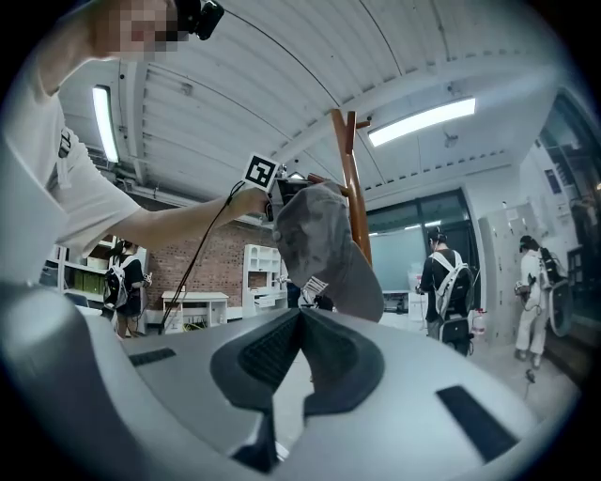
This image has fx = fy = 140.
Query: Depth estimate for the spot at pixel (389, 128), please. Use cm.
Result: Roughly 96.8 cm.
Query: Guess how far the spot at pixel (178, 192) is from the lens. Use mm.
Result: Roughly 2379 mm.
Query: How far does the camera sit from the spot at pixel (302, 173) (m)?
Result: Roughly 2.201 m.
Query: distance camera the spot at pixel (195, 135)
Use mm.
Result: Roughly 1284 mm.
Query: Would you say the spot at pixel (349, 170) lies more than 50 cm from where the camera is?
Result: No.
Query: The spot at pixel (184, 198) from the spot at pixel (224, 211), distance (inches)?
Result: Roughly 110.0 in.
